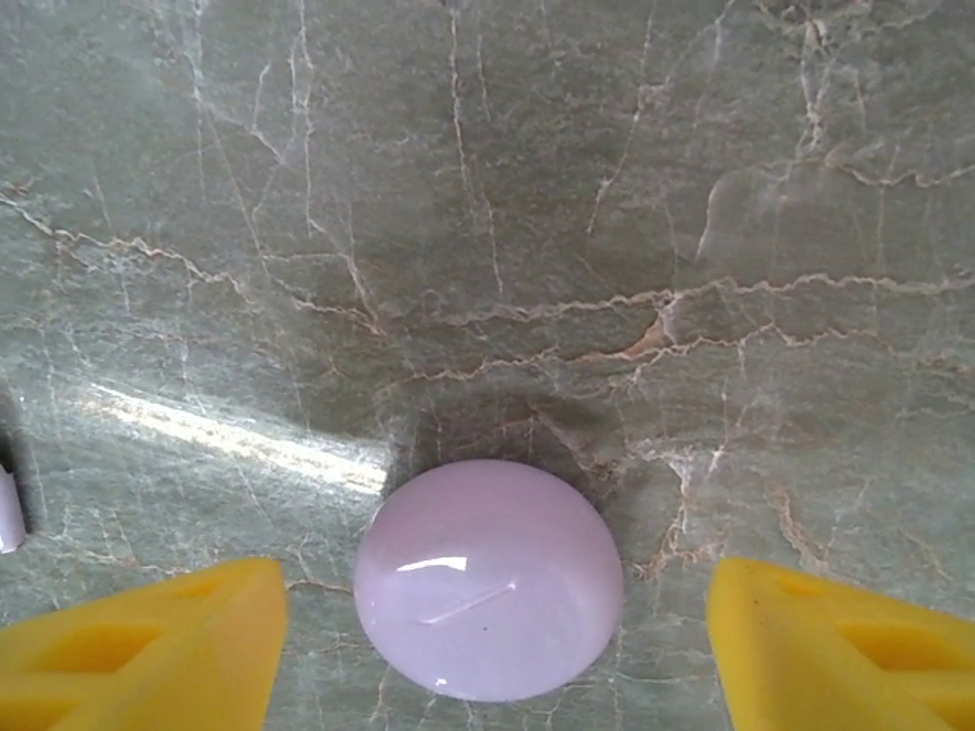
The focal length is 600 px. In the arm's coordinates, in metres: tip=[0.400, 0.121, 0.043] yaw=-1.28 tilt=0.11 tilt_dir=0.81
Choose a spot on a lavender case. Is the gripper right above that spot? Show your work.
Lavender case: pixel (488, 579)
Going straight down, the gripper lands at: (497, 559)
Gap right in the picture ≈ -0.001 m
Gap up in the picture ≈ -0.004 m
Picture right, in the arm's axes = (cos(yaw), sin(yaw)) = (cos(-1.28), sin(-1.28)) = (0.287, -0.958)
Picture up, in the arm's axes = (-sin(yaw), cos(yaw)) = (0.958, 0.287)
Move = gap right × picture right + gap up × picture up = -0.001 × (0.287, -0.958) + (-0.004) × (0.958, 0.287) = (-0.004, 0.000) m
New position = tip + move = (0.400, 0.121) + (-0.004, 0.000) = (0.396, 0.121) m
Length of the move = √((-0.004)² + 0.000²) = 0.004 m
Lined up (within 0.02 m)? 0.004 < 0.02, so yes
